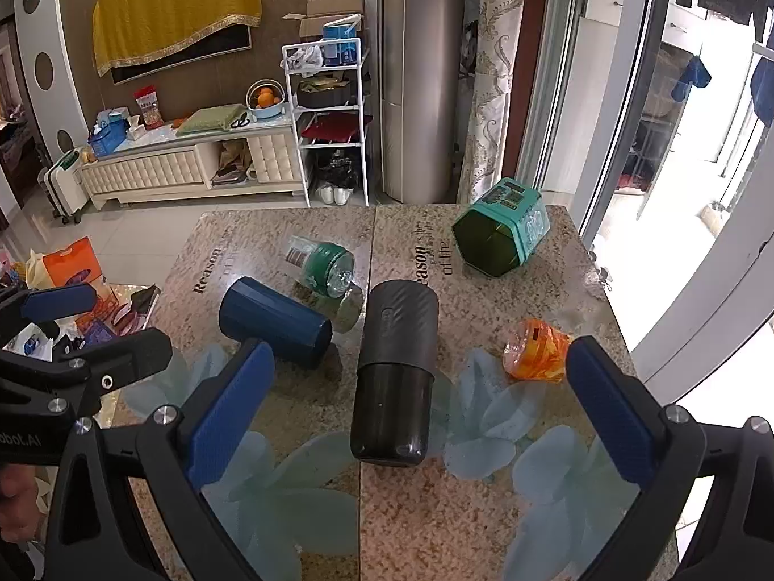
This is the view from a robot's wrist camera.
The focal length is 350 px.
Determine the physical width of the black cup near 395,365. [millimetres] 71 mm
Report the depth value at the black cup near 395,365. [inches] 11.6 in
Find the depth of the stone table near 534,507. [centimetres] 25.2 cm
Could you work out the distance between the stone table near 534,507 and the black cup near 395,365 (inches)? 8.0 in
